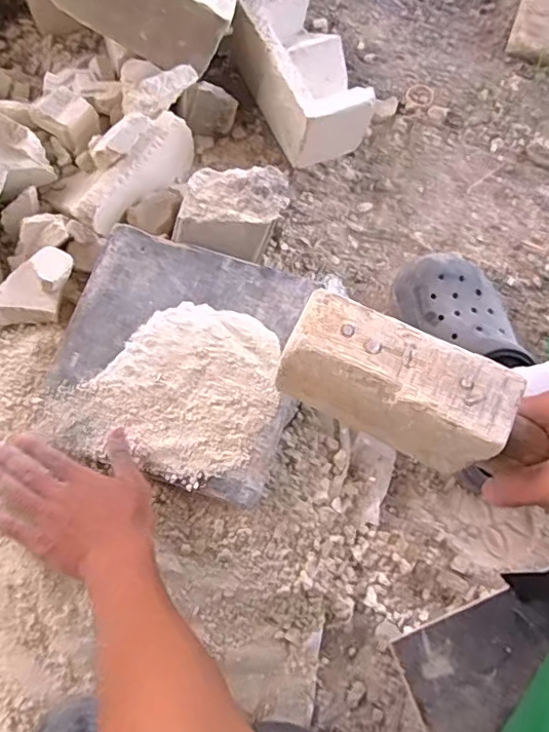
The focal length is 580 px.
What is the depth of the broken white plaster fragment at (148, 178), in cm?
68.3
